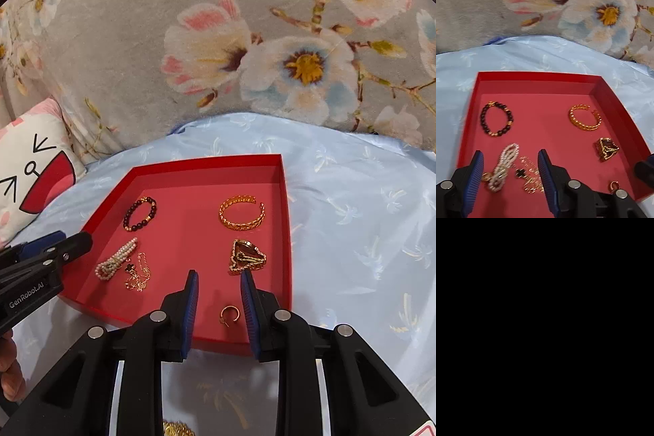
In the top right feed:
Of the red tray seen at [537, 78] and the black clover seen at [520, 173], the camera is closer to the black clover.
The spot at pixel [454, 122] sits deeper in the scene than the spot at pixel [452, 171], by 60mm.
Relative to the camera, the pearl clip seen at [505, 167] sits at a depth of 181mm.
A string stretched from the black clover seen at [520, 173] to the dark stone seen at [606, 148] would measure 131mm.
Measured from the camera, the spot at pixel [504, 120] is 252mm away.
